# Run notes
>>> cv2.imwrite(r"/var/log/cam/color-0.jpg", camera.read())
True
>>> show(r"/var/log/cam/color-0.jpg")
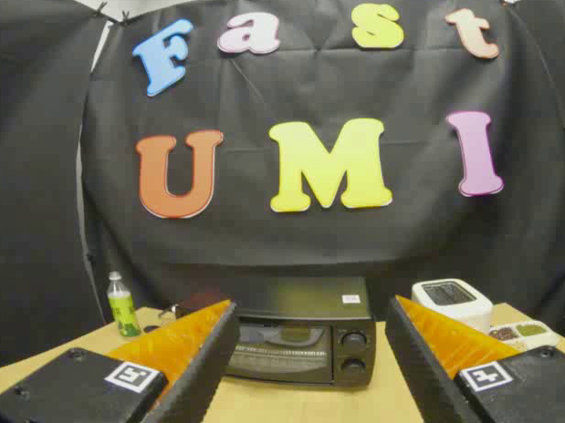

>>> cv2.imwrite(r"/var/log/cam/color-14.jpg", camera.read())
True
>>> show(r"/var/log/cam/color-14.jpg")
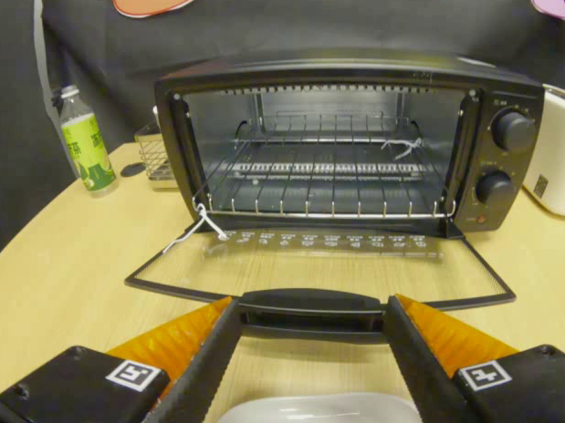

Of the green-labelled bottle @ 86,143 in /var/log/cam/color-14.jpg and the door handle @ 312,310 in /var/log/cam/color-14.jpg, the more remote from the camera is the green-labelled bottle.
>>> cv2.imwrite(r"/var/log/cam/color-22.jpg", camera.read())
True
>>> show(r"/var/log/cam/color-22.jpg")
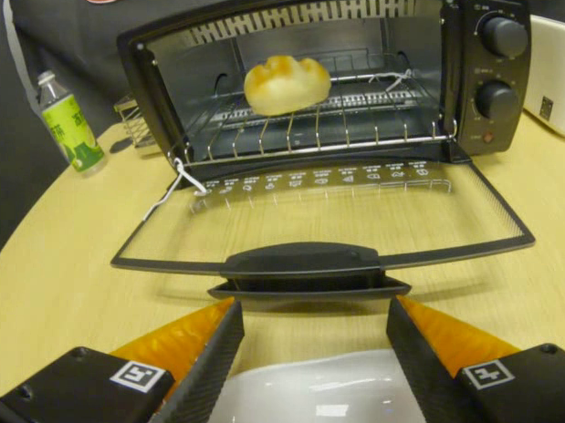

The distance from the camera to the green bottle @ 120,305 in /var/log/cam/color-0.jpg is 0.61 metres.
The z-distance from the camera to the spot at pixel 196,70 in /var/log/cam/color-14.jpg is 0.22 metres.
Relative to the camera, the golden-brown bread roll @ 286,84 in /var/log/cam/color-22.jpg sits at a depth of 0.22 metres.
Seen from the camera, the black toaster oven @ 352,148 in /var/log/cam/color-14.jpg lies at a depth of 0.39 metres.
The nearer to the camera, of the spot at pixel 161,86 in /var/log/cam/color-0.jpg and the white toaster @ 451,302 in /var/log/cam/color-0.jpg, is the white toaster @ 451,302 in /var/log/cam/color-0.jpg.
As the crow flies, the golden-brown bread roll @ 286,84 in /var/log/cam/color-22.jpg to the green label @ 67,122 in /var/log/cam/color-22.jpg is 0.35 metres.
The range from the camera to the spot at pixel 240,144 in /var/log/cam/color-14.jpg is 0.38 metres.
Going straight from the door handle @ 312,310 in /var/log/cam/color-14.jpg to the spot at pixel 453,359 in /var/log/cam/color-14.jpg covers 0.08 metres.
